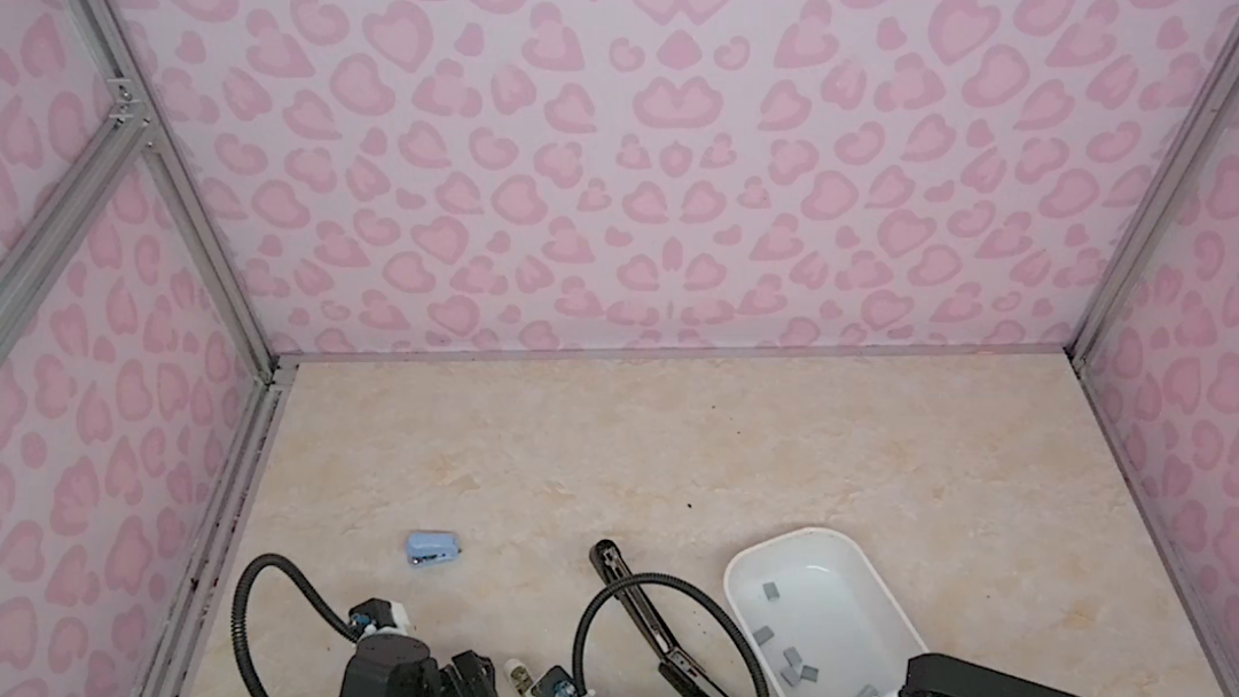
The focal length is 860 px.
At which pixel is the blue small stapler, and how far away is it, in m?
(424, 549), 1.004 m
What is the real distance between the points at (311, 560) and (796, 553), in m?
0.573
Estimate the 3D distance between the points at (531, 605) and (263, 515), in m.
0.365
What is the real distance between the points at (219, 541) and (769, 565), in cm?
67.9
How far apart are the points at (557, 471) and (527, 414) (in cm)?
11.1
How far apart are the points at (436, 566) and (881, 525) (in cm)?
54.4
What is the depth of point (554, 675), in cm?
77.6
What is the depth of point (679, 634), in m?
0.942
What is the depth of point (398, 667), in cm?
64.7
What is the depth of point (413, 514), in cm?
107.4
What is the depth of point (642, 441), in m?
1.136
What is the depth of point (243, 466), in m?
1.160
